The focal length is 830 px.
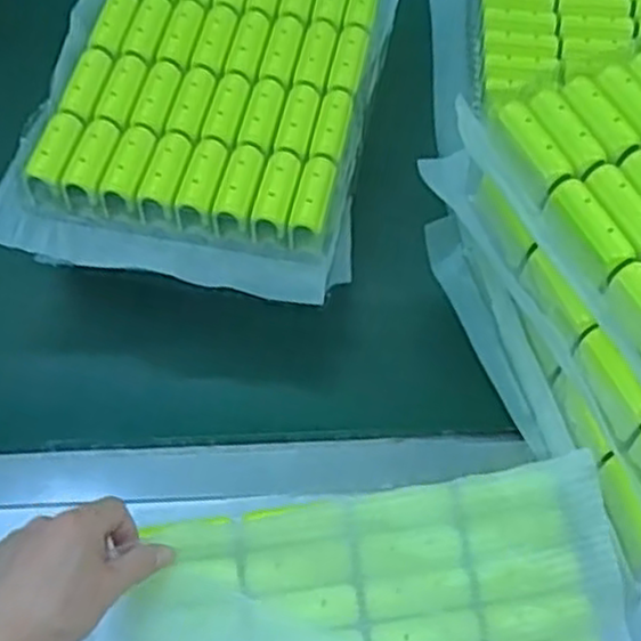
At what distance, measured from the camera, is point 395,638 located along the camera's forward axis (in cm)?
56.0

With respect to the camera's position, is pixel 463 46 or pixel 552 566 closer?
pixel 552 566

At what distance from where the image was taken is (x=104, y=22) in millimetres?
829

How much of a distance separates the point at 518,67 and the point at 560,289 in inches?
13.01

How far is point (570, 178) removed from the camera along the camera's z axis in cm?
61.0

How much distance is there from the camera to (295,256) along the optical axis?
0.730m

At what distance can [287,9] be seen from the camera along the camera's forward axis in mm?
838

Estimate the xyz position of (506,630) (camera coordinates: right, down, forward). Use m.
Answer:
(0.129, 0.215, 0.554)

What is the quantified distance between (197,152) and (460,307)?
0.266 m

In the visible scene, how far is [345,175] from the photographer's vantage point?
2.559ft

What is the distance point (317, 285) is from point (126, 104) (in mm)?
239

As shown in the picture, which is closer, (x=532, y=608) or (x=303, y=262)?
(x=532, y=608)

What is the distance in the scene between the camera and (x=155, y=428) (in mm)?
836

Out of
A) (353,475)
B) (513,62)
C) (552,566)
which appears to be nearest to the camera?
(552,566)

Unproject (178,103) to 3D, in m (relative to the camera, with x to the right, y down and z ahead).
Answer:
(-0.125, -0.193, 0.779)

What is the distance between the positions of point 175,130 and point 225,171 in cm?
6.7

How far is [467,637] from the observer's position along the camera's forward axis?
564mm

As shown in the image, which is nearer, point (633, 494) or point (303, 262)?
point (633, 494)

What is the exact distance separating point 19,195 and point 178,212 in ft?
0.445

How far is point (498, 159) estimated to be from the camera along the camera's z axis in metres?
0.647

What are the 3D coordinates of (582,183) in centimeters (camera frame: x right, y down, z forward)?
(19.2, -10.1, 60.5)

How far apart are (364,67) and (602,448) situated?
0.430 m

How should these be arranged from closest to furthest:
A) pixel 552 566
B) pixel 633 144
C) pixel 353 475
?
pixel 552 566 → pixel 633 144 → pixel 353 475
